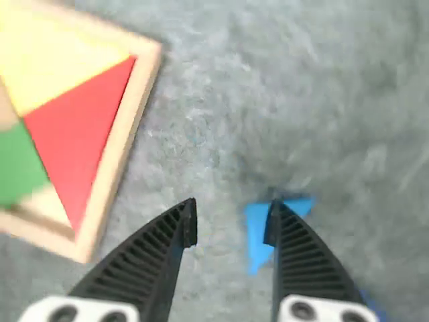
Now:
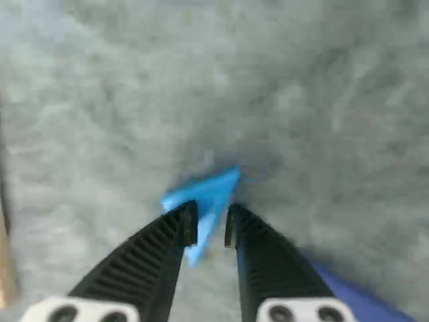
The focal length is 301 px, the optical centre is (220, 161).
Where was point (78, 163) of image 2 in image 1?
[203, 165]
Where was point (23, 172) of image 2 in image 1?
[157, 158]
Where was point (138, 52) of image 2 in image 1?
[280, 105]
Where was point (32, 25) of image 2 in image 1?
[215, 66]
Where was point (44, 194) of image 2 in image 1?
[165, 180]
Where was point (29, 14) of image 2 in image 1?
[216, 58]
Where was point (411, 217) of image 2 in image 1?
out of view
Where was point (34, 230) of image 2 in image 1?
[142, 206]
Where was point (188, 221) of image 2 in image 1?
on the gripper
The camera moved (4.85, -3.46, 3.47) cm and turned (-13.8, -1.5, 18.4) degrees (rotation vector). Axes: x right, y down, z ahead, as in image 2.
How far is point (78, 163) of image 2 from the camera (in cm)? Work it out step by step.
Same point in image 1: (203, 165)
Lens distortion: small
Corrected for the turn = (203, 165) rotated by (13.8, 1.5, -18.4) degrees = (201, 97)
Parallax in x = 201 - 78 = 123 px
Pixels from centre = 201 - 220 = -19 px
Depth = (focal length * move right - pixels from centre * move ahead) / parallax = (301 * 4.85 - (-19) * 3.47) / 123 = (1459.85 - (-65.93)) / 123 = 1525.78 / 123 = 12.4 cm
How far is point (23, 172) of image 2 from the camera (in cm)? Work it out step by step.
Same point in image 1: (157, 158)
Lens distortion: small
Corrected for the turn = (157, 158) rotated by (13.8, 1.5, -18.4) degrees = (154, 105)
Parallax in x = 154 - 23 = 131 px
Pixels from centre = 154 - 220 = -66 px
Depth = (focal length * move right - pixels from centre * move ahead) / parallax = (301 * 4.85 - (-66) * 3.47) / 131 = (1459.85 - (-229.02)) / 131 = 1688.87 / 131 = 12.9 cm
